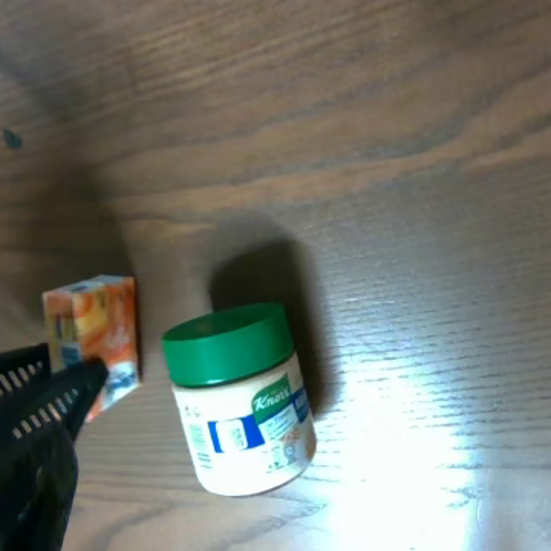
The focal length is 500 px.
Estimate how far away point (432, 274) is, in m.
0.258
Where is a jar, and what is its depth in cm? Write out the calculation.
Pixel: (230, 354)
Opposite edges: (182, 417), (301, 385)
Size in the image = sqrt((301 - 182)^2 + (417 - 385)^2) = 123 px
Actual size ≈ 6.0 cm
Depth = focal length * actual size / size in the image = 500 * 6.0 / 123 = 24.4 cm
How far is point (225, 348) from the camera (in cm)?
23.1
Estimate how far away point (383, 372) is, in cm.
27.6
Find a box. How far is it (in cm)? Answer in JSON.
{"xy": [91, 306], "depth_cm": 27.5}
